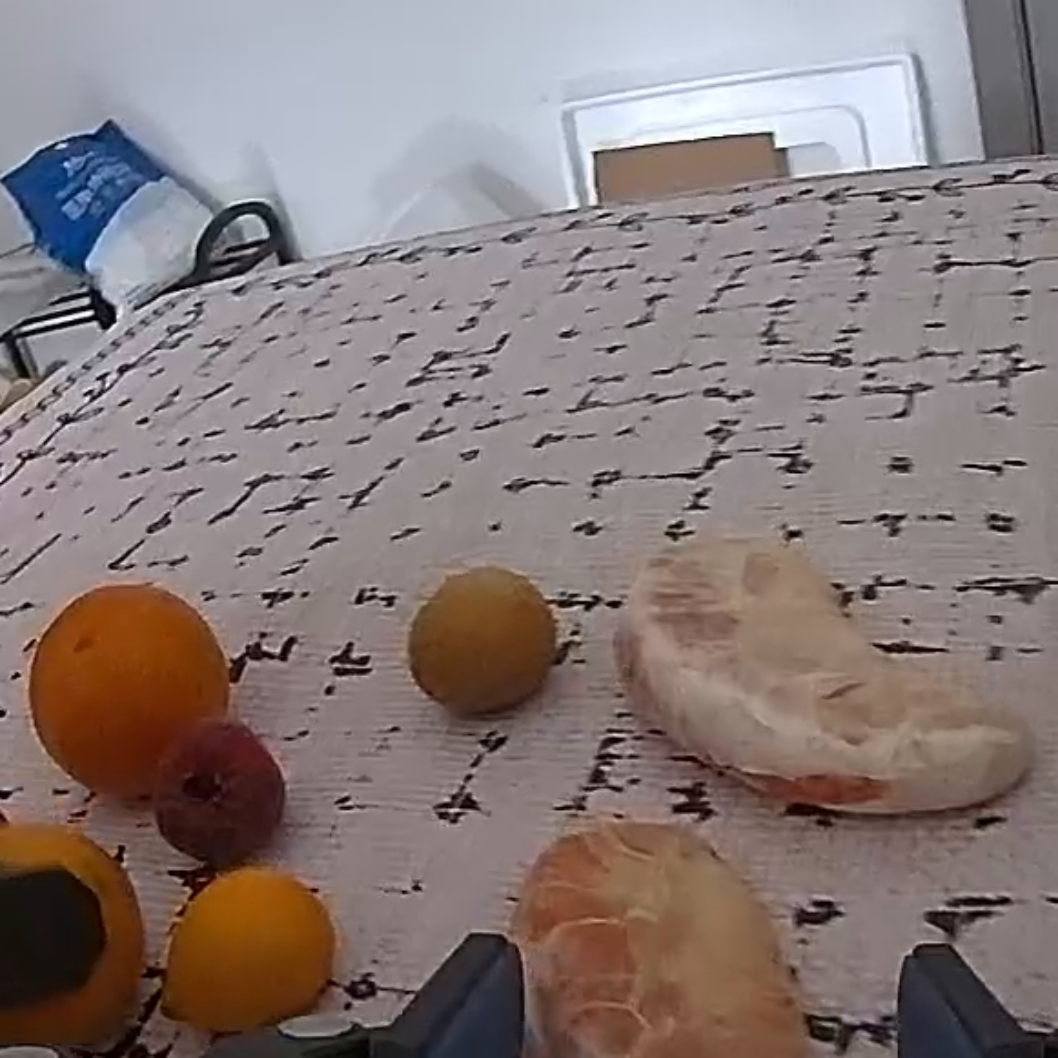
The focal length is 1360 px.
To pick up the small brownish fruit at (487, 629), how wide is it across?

About 0.028 m

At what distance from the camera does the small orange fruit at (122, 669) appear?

About 0.236 m

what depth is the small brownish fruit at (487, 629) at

About 0.244 m

